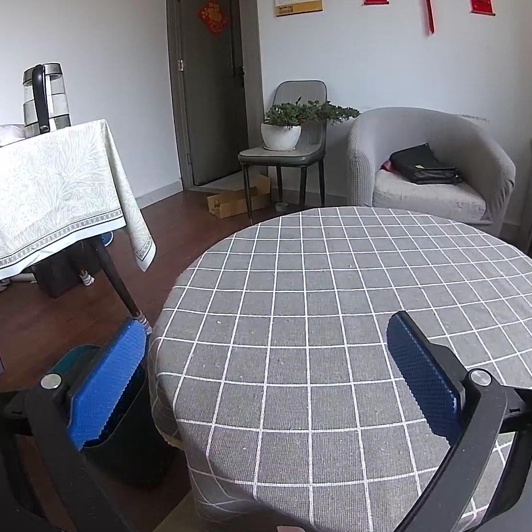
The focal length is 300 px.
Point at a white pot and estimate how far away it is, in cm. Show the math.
Location: (278, 137)
Endpoints: (262, 136), (298, 139)
Apparent size = √((298 − 262)² + (139 − 136)²) = 36 px
Actual size ≈ 19.8 cm
Distance from the camera = focal length × actual size / apparent size = 300 × 19.8 / 36 = 165.0 cm
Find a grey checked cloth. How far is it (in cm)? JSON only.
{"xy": [278, 382], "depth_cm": 20.7}
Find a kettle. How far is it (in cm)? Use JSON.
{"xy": [45, 88], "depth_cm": 56.6}
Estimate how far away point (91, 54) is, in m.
1.581
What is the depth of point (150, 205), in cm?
229.9
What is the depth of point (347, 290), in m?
0.309
